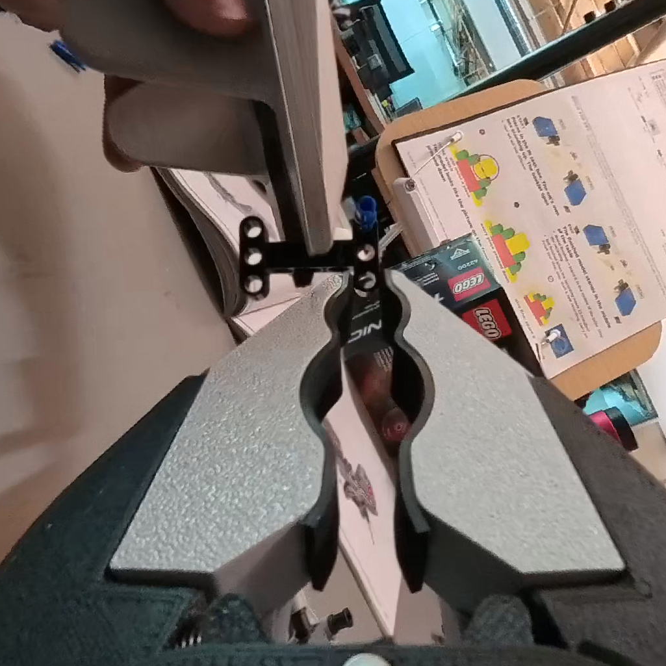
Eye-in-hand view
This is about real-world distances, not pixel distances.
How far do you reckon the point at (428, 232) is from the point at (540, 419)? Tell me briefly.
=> Around 0.437 m, point to point.
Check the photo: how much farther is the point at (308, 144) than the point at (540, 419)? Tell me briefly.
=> The point at (308, 144) is 0.037 m farther back.
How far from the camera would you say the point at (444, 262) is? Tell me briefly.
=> 0.451 m from the camera.
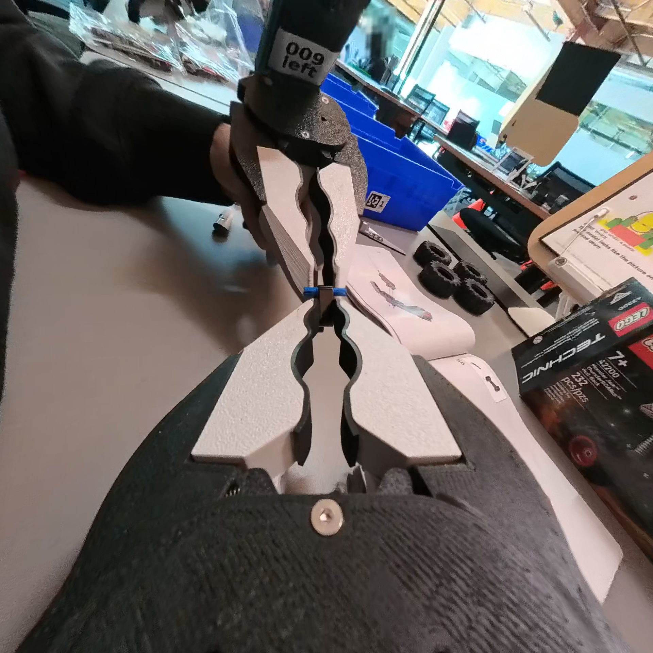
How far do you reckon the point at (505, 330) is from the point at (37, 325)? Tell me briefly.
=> Around 0.497 m, point to point.
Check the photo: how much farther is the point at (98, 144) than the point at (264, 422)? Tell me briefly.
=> The point at (98, 144) is 0.126 m farther back.
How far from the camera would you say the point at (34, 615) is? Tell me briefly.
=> 0.092 m from the camera.
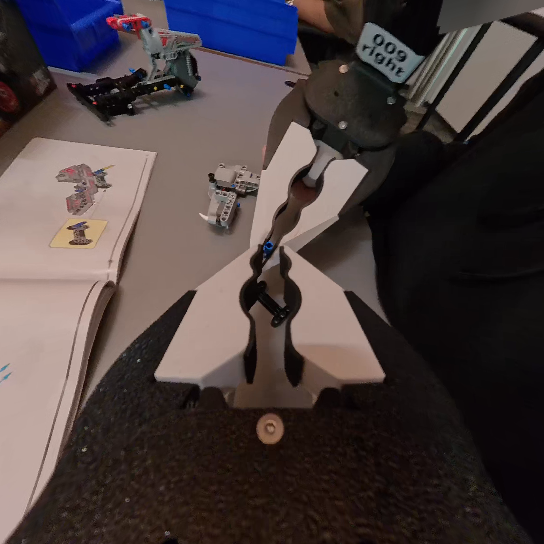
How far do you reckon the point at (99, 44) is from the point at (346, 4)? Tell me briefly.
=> Around 0.765 m, point to point.
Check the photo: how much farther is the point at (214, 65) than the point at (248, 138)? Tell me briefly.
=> The point at (214, 65) is 0.132 m farther back.
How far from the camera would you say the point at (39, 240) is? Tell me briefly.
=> 0.186 m from the camera.
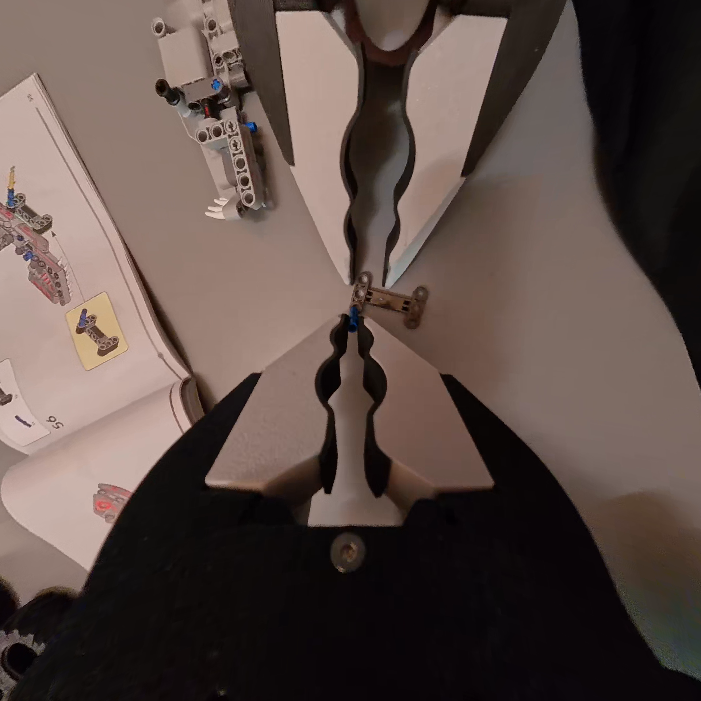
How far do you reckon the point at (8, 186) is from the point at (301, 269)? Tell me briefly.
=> Around 0.185 m, point to point.
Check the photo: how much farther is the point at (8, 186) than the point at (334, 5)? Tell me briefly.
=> The point at (8, 186) is 0.084 m farther back.
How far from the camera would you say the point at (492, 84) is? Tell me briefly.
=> 0.092 m from the camera.
